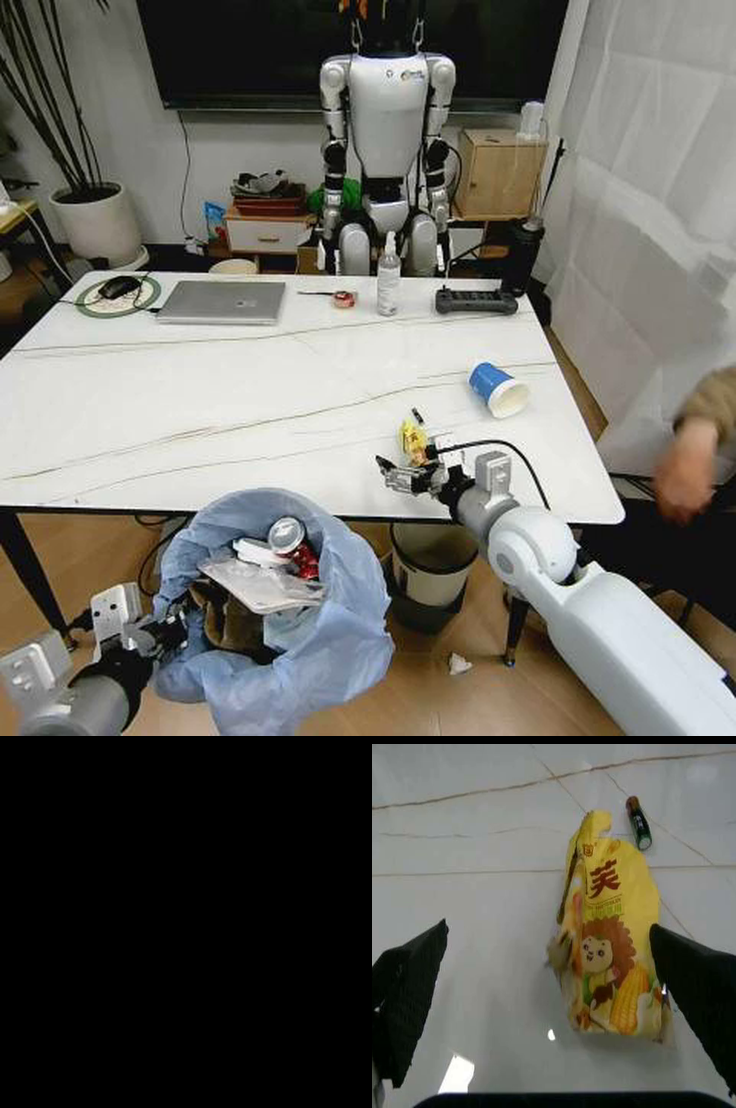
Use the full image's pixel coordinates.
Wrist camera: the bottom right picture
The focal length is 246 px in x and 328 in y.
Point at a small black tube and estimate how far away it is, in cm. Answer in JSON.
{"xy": [638, 821], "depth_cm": 18.7}
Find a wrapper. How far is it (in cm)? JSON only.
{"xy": [612, 953], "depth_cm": 11.8}
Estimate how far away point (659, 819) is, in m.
0.20
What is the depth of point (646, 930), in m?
0.12
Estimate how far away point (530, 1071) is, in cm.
12.2
